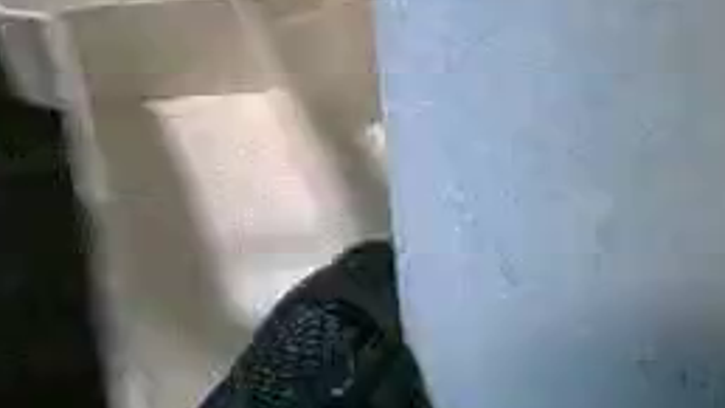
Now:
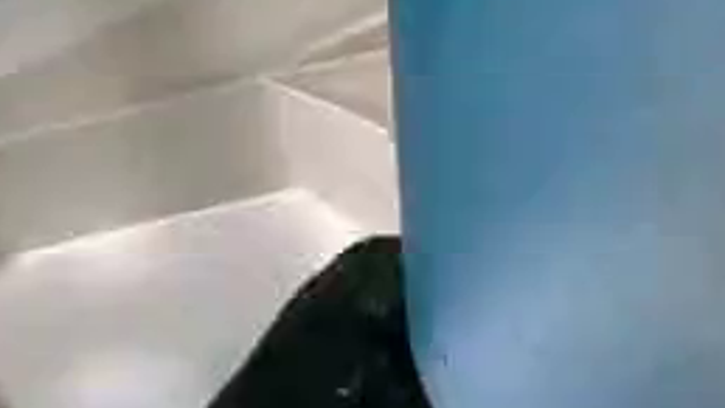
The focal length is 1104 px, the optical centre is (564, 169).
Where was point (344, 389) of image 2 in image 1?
on the gripper
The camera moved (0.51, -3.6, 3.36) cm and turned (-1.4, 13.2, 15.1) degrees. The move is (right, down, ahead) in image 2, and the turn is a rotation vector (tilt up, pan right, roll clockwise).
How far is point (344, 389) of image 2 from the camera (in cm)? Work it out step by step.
Same point in image 1: it moves with the camera, so can't triangulate
Depth by eye ≈ 7.8 cm
